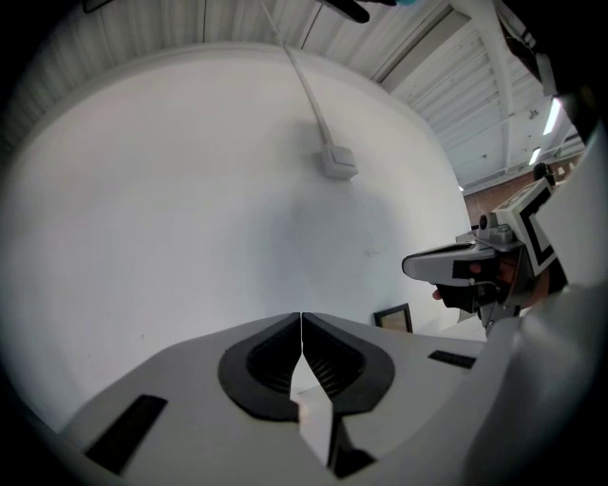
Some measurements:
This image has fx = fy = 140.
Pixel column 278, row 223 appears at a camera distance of 30 centimeters.
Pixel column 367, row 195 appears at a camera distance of 41 centimeters.
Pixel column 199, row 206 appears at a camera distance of 25 centimeters.
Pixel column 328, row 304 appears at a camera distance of 32 centimeters.
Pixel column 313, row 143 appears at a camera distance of 37 centimeters.
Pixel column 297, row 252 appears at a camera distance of 31 centimeters.
